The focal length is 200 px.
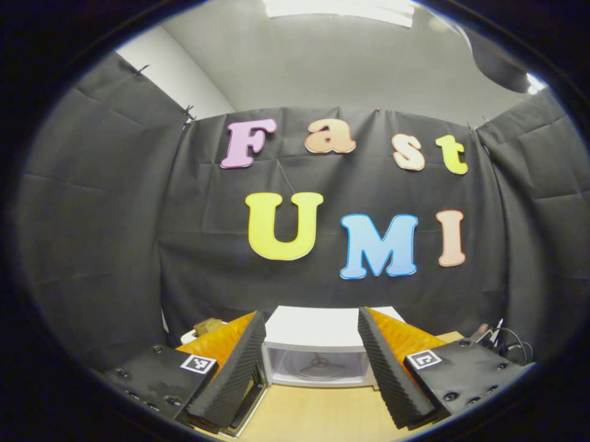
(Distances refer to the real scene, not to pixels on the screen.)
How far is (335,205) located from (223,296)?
2.319 feet

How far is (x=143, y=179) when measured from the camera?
30.42 inches

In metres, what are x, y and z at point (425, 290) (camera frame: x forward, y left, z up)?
(0.719, -0.607, -0.373)

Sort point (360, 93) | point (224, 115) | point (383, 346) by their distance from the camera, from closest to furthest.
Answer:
point (383, 346) → point (224, 115) → point (360, 93)

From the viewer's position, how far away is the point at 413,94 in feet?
4.911

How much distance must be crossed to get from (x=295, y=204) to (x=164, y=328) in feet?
3.631

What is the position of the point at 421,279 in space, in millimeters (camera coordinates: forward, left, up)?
(735, -579, -305)

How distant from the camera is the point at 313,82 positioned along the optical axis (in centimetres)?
174.8

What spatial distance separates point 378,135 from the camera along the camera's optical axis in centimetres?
89.2

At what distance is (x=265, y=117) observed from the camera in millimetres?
1003

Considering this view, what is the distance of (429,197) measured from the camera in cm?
79.2

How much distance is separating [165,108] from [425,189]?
1565mm

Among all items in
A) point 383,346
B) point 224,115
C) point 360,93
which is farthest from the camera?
point 360,93

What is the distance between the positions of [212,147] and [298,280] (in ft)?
3.030

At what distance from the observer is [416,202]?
80.0cm

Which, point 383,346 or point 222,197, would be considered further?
point 222,197

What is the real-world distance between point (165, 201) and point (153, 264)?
1.285ft

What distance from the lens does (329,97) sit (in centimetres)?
194.3

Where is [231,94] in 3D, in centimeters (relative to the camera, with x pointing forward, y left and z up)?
(201.0, 88.8, 192.0)

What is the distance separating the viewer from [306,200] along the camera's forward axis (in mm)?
864

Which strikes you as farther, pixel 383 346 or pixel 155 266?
pixel 155 266

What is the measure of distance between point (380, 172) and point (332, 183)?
9.69 inches

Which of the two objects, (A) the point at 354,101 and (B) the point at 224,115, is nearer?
(B) the point at 224,115
